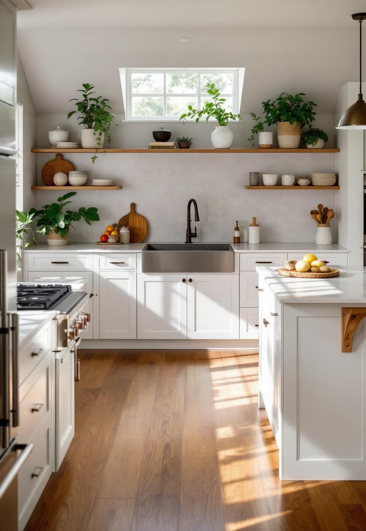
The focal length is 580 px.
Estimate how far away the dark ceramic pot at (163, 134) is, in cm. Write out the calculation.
Edge pixels: (152, 134), (171, 134)
Real size ≈ 18.1 cm
Size in pixels = 171 − 152 = 19 px
Distance = focal length × real size ÷ size in pixels = 580 × 18.1 ÷ 19 = 552.5 cm
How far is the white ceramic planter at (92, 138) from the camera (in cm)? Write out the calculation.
Edge pixels: (80, 138), (104, 138)
Real size ≈ 22.4 cm
Size in pixels = 104 − 80 = 24 px
Distance = focal length × real size ÷ size in pixels = 580 × 22.4 ÷ 24 = 541.3 cm
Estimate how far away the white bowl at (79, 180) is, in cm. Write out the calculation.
Edge pixels: (68, 179), (87, 179)
Real size ≈ 18.7 cm
Size in pixels = 87 − 68 = 19 px
Distance = focal length × real size ÷ size in pixels = 580 × 18.7 ÷ 19 = 570.8 cm
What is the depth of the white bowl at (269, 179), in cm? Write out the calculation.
Edge pixels: (262, 177), (277, 177)
Real size ≈ 14.9 cm
Size in pixels = 277 − 262 = 15 px
Distance = focal length × real size ÷ size in pixels = 580 × 14.9 ÷ 15 = 576.1 cm
